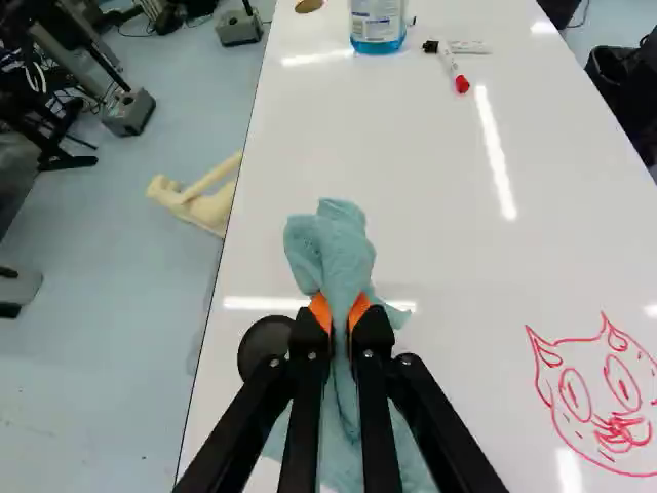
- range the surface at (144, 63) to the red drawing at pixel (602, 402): 3.49 m
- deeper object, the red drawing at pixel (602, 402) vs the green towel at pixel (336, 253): the red drawing
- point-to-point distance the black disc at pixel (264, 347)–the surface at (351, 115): 0.39 m
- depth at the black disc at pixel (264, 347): 0.28 m
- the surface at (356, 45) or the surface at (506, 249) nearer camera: the surface at (506, 249)
